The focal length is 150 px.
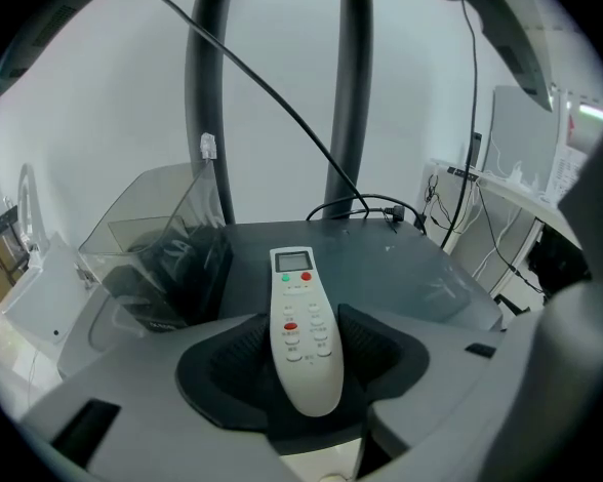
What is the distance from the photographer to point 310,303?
0.104m

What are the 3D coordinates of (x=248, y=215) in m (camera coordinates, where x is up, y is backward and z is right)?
(0.105, -0.626, -0.223)

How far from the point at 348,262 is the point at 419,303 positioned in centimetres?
8.9

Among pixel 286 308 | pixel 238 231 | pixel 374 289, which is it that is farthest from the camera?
pixel 238 231

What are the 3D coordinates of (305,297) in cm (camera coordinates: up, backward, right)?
(-4.1, -10.7, 0.3)

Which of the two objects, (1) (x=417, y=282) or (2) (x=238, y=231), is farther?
(2) (x=238, y=231)

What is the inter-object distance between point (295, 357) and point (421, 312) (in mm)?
140

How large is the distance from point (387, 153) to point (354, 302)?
653 millimetres

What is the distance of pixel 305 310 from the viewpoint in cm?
10.0

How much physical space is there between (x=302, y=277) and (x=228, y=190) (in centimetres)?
18.6

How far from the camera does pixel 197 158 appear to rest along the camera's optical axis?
16.2 cm

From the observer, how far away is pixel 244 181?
546mm

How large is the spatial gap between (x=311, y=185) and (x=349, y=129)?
0.424 m

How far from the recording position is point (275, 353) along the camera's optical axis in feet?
0.247

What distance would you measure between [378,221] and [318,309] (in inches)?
8.18

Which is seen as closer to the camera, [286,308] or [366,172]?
[286,308]

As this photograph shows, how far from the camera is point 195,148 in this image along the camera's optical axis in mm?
154

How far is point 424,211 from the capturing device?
719 millimetres

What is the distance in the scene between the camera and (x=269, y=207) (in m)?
0.621

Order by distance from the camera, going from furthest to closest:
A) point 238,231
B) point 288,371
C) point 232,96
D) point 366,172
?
point 366,172, point 232,96, point 238,231, point 288,371

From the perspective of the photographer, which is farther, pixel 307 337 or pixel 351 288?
pixel 351 288

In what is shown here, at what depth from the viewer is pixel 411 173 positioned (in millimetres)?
603

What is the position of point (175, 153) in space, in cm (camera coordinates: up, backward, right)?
(32.4, -43.1, -47.1)
